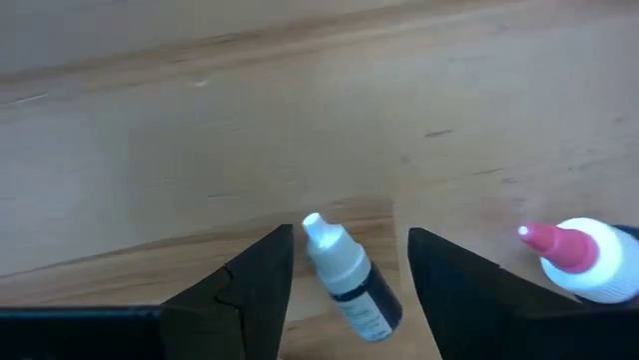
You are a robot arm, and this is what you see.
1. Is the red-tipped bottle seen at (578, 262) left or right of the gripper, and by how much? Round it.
0.08 m right
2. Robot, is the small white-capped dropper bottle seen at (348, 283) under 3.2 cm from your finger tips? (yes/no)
yes
